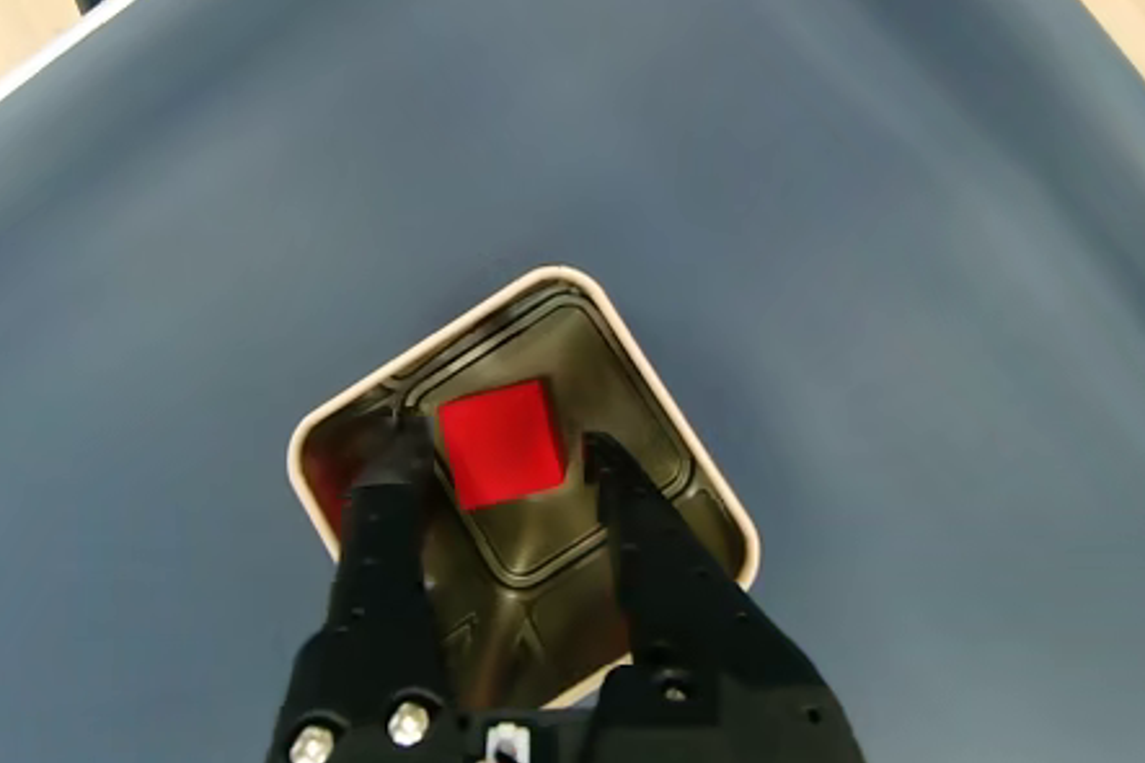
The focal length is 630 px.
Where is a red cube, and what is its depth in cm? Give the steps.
Pixel: (500, 446)
Endpoints: (448, 459), (556, 431)
Span in the image = √((556 - 448)² + (459 - 431)²) = 112 px
Actual span ≈ 2.7 cm
Distance = focal length × actual span / span in the image = 630 × 2.7 / 112 = 15.2 cm
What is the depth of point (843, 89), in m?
0.188
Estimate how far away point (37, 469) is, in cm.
20.6
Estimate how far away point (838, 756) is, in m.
0.075
